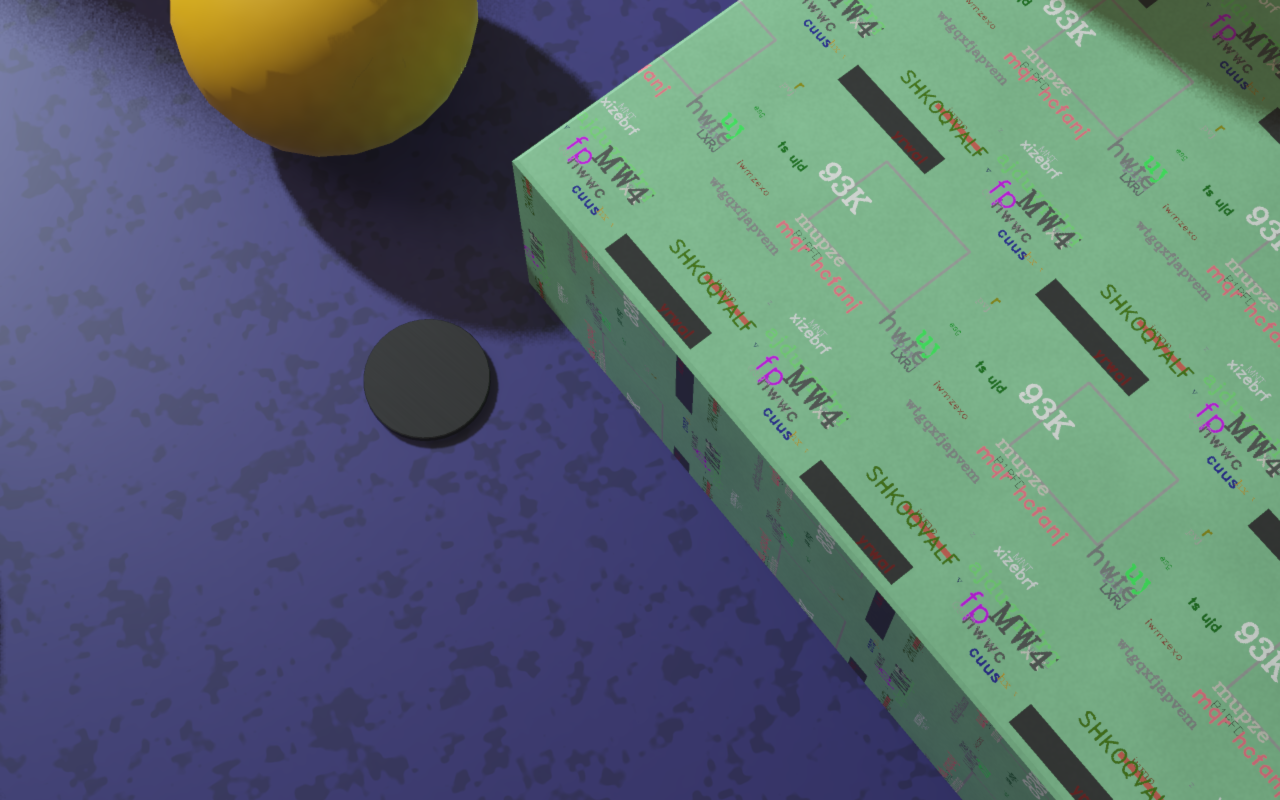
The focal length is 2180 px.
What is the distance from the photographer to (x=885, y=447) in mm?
367

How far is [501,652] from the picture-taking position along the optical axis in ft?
1.361

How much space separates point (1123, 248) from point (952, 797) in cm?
10.7

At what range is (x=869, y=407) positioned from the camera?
36.9 cm

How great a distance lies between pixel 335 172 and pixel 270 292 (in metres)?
0.029

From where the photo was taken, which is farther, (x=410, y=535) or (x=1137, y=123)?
(x=410, y=535)

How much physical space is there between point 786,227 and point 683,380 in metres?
0.032

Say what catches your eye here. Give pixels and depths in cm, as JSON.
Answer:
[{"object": "coin", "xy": [427, 380], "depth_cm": 43.1}]

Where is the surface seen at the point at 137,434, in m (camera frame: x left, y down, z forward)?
(0.099, 0.007, 0.430)

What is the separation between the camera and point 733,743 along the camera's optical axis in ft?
1.341

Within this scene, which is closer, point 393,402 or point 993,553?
point 993,553

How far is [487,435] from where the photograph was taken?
0.429 meters

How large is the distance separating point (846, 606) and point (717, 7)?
143 mm

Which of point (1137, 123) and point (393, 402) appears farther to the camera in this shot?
point (393, 402)

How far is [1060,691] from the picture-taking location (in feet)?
1.158

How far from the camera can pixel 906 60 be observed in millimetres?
391

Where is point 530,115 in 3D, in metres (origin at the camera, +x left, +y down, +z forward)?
(0.023, -0.059, 0.452)

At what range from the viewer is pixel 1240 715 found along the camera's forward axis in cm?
35.2
